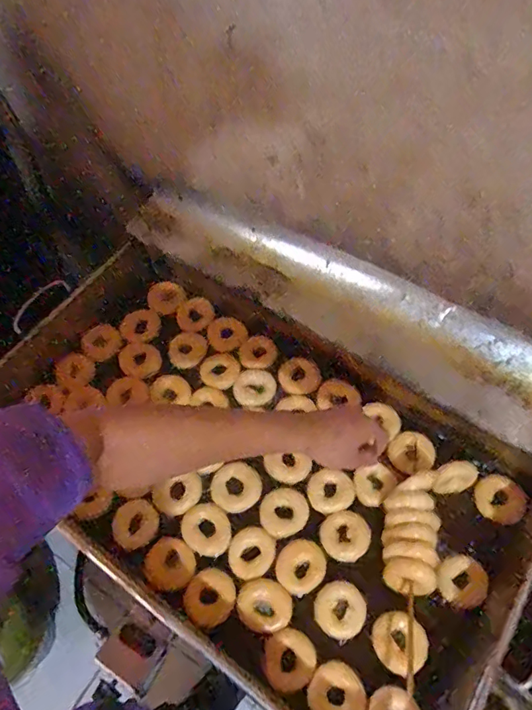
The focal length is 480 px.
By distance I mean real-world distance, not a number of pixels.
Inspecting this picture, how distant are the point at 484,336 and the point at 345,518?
353 mm

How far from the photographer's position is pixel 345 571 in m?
0.74

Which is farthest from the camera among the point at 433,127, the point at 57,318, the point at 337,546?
the point at 57,318

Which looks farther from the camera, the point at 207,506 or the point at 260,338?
the point at 260,338

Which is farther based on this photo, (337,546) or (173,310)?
(173,310)

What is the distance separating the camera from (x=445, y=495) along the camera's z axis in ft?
2.52

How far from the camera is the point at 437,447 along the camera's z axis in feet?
2.58

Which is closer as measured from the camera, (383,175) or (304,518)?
(383,175)

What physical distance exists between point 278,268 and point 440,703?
684 millimetres

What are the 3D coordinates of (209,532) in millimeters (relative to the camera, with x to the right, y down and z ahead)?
(-89, 280, 764)

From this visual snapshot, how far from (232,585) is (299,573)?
10.0cm

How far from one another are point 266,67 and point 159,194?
291mm

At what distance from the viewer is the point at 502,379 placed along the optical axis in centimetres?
72.5

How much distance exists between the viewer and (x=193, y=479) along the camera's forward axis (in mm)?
784

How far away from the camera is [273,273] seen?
2.862 ft

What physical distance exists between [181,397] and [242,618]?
1.219 ft

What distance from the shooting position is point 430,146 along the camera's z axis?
58.2 centimetres

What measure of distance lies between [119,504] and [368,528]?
391 mm

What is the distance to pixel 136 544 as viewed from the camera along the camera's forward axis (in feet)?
2.47

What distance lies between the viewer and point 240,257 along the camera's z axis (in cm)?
89.1

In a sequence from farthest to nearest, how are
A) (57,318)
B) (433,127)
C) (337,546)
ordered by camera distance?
1. (57,318)
2. (337,546)
3. (433,127)

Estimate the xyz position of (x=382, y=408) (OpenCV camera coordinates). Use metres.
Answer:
(0.198, 0.091, 0.820)

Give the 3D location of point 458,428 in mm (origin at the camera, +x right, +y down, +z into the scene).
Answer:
(303, 115, 761)
